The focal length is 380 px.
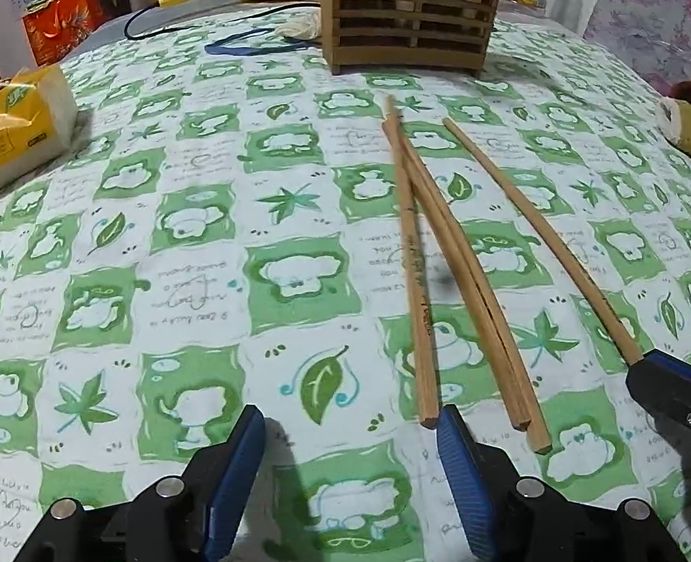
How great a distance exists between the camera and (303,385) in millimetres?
130

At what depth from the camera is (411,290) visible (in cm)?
15.5

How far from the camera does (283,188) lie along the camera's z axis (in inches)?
7.56

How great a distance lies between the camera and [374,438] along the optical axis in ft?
0.39

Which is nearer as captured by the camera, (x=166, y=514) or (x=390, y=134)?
(x=166, y=514)

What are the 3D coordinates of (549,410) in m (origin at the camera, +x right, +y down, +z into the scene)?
(0.078, 0.048, 0.124)

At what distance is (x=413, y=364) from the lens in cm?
13.6

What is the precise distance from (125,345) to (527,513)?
149 mm

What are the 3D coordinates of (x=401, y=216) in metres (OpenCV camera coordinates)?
(0.027, -0.031, 0.180)

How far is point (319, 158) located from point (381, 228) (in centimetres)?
6.4

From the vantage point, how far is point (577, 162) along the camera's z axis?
227 mm

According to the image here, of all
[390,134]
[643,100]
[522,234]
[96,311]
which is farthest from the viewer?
[643,100]

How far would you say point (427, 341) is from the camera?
14.0 centimetres

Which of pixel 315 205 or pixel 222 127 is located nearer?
pixel 315 205

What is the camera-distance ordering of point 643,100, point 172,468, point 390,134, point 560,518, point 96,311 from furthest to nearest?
point 643,100
point 390,134
point 96,311
point 172,468
point 560,518

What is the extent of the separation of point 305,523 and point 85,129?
323mm

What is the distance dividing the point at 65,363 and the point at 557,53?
2.009ft

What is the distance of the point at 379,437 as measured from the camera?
11.9 centimetres

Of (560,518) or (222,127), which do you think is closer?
(560,518)

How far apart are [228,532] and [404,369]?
0.278 feet

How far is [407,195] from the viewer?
189mm

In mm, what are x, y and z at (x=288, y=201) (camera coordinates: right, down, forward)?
(-28, -39, 185)

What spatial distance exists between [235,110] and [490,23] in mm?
231
